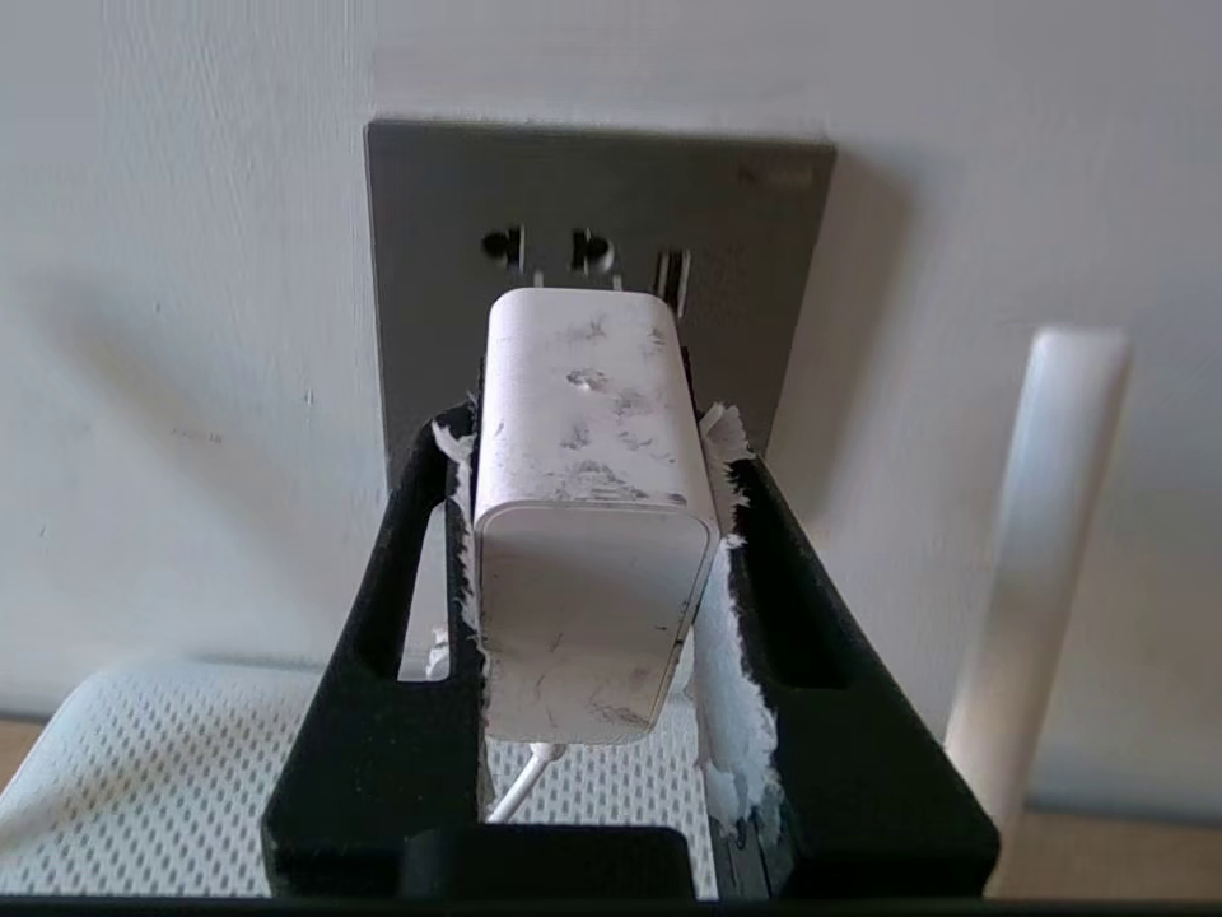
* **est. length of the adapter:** 68 millimeters
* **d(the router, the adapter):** 176 millimeters
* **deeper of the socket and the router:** The router
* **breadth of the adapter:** 29 millimeters
